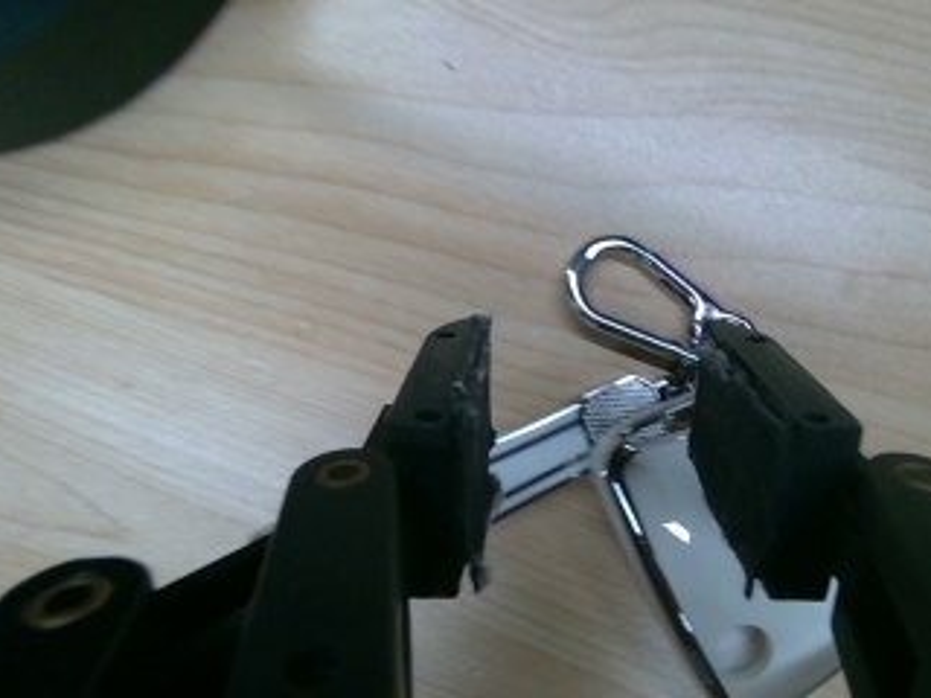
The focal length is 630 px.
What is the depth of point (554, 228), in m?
0.143
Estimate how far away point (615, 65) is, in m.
0.143
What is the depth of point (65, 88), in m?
0.127
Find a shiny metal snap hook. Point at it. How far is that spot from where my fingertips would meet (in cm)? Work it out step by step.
Where the fingertips would meet: pixel (593, 385), depth ~ 11.2 cm
Shiny metal snap hook: pixel (618, 248), depth ~ 14.2 cm
Ahead = object depth - fingertip depth = 14.2 - 11.2 = 3.0 cm
Right of the fingertips ~ 0.8 cm
Down from the fingertips ~ -2.9 cm
Total distance = sqrt(ahead**2 + right**2 + down**2) = sqrt(3.0**2 + 0.8**2 + (-2.9)**2) = 4.2 cm
